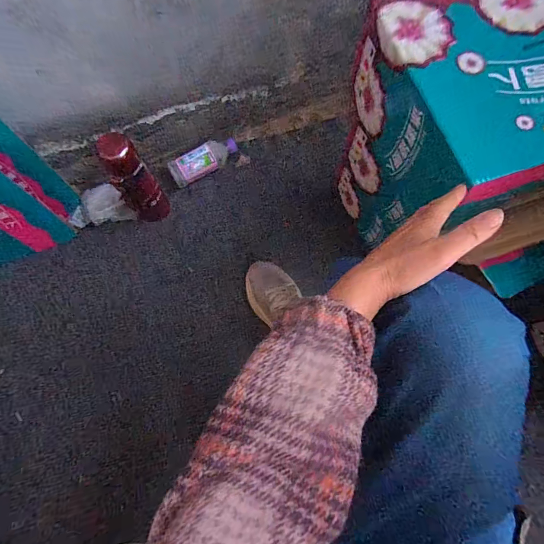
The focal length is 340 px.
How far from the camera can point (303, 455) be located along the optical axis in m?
0.196

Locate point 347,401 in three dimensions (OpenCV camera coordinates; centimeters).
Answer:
(4.8, 8.2, 21.7)

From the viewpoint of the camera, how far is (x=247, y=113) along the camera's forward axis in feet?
2.495

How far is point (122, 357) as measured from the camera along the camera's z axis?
0.785m

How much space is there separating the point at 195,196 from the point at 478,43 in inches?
22.96

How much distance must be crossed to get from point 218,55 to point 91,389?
0.737 meters

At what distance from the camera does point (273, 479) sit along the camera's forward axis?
198mm

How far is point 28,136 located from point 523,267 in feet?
2.596

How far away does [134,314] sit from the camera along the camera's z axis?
31.05 inches

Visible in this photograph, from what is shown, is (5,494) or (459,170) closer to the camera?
(459,170)

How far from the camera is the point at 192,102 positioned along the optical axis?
684 millimetres

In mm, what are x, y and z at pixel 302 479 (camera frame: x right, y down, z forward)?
(18, 125, 204)

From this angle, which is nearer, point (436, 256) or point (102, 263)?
point (436, 256)

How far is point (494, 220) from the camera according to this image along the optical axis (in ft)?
0.870

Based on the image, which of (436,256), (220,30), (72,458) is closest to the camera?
(436,256)

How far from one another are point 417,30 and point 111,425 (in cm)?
87.9

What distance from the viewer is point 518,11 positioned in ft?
1.270

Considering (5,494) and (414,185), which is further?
(5,494)

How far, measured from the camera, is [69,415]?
71.8cm

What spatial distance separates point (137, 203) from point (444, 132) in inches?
24.39

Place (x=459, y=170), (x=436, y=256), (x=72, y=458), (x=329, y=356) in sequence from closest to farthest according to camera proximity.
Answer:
(x=329, y=356) < (x=436, y=256) < (x=459, y=170) < (x=72, y=458)

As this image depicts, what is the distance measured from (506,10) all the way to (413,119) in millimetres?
166

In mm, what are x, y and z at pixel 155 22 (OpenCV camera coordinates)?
(-189, -402, 550)
